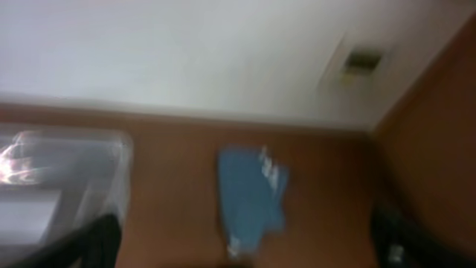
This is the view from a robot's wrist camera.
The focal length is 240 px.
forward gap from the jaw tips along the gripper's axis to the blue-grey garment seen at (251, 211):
27.2 cm
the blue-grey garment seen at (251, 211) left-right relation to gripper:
right
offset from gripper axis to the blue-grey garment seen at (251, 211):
2.7 cm right, then 24.5 cm down
